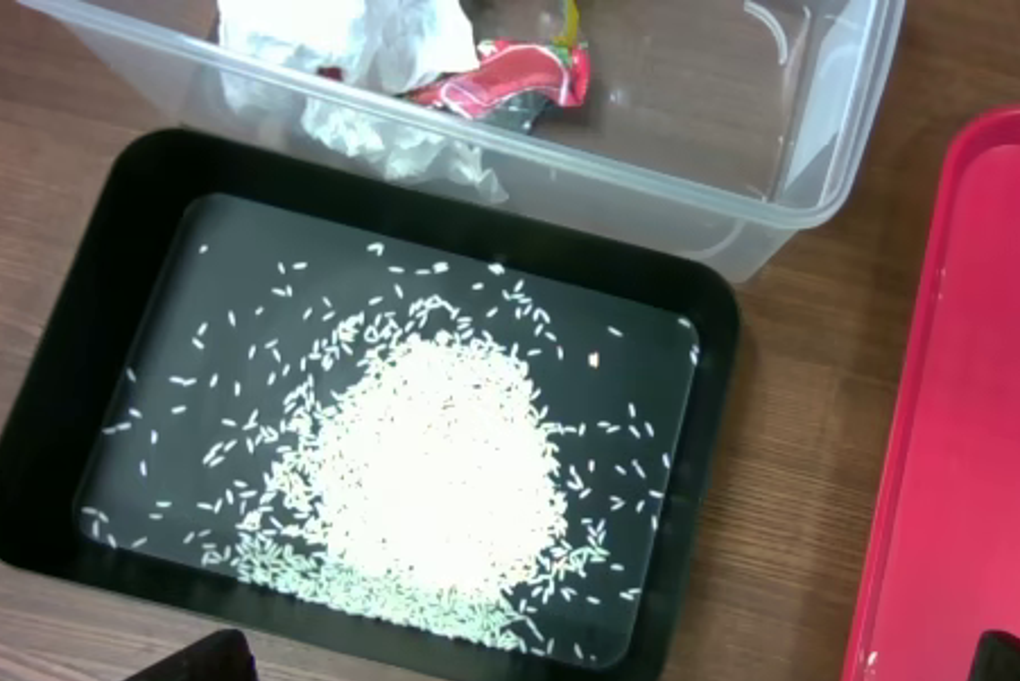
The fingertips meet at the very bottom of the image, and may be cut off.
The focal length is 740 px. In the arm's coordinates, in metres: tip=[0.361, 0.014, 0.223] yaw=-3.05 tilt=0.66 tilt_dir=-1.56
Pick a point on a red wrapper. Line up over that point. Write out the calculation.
Red wrapper: at (505, 84)
Spot straight below the gripper: (582, 590)
Offset right in the image ≈ -0.041 m
Offset up in the image ≈ 0.231 m
Image right, in the arm's axes = (cos(yaw), sin(yaw)) = (cos(-3.05), sin(-3.05)) = (-0.996, -0.091)
Image up, in the arm's axes = (-sin(yaw), cos(yaw)) = (0.091, -0.996)
Move = offset right × image right + offset up × image up = -0.041 × (-0.996, -0.091) + 0.231 × (0.091, -0.996) = (0.062, -0.226) m
Target = tip + move = (0.361, 0.014) + (0.062, -0.226) = (0.423, -0.212) m
Length of the move = √(0.062² + (-0.226)²) = 0.234 m
Lined up before the move (within 0.02 m)? 0.234 ≥ 0.02, so no
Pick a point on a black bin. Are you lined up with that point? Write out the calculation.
Black bin: at (50, 430)
Spot straight below the gripper: (582, 590)
Offset right in the image ≈ -0.225 m
Offset up in the image ≈ 0.063 m
Image right, in the arm's axes = (cos(yaw), sin(yaw)) = (cos(-3.05), sin(-3.05)) = (-0.996, -0.091)
Image up, in the arm's axes = (-sin(yaw), cos(yaw)) = (0.091, -0.996)
Move = offset right × image right + offset up × image up = -0.225 × (-0.996, -0.091) + 0.063 × (0.091, -0.996) = (0.230, -0.042) m
Target = tip + move = (0.361, 0.014) + (0.230, -0.042) = (0.591, -0.028) m
Length of the move = √(0.230² + (-0.042)²) = 0.234 m
Lined up (within 0.02 m)? 0.234 ≥ 0.02, so no
